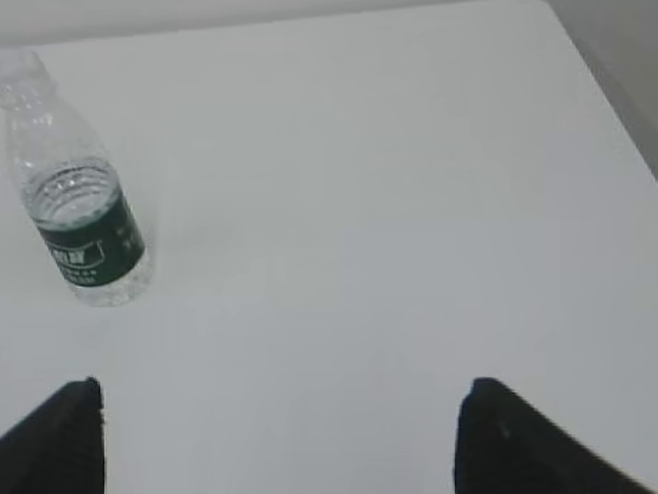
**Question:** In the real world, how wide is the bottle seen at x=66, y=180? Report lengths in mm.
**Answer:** About 54 millimeters

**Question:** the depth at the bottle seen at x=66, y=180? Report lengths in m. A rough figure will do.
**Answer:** About 0.39 meters

